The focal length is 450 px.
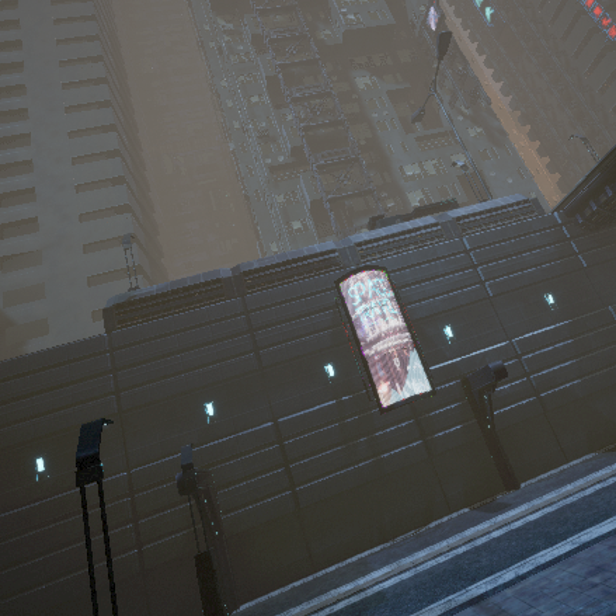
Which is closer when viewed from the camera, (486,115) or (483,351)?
(483,351)

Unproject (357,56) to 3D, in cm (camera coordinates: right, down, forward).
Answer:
(550, -2770, 4673)

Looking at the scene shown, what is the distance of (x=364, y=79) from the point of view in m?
45.7

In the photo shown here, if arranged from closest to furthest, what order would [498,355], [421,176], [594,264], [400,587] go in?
1. [400,587]
2. [498,355]
3. [594,264]
4. [421,176]

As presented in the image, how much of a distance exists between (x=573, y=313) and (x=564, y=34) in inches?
1883

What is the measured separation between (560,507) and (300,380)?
36.9ft

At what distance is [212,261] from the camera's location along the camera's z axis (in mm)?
73986

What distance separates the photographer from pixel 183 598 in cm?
1837

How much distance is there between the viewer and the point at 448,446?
19.9 m

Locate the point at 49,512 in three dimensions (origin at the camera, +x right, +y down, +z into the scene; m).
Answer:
(-9.63, 7.64, 19.08)

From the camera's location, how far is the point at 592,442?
66.3 feet

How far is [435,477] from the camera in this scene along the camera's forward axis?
64.7 feet

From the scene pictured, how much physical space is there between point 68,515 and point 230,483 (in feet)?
19.9

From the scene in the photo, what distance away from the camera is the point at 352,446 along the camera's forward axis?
1990 centimetres

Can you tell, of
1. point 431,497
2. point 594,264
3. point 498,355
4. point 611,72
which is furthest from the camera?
point 611,72

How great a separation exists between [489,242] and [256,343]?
1339 centimetres

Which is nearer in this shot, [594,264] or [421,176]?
[594,264]

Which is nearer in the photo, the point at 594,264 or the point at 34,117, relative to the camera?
the point at 594,264

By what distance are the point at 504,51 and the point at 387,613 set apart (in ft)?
226

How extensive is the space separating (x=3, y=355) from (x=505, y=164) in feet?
150

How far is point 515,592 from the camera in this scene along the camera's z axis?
9.40 metres

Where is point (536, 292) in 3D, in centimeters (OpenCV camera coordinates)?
(1219, -85, 2262)

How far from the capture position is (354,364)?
2128 centimetres
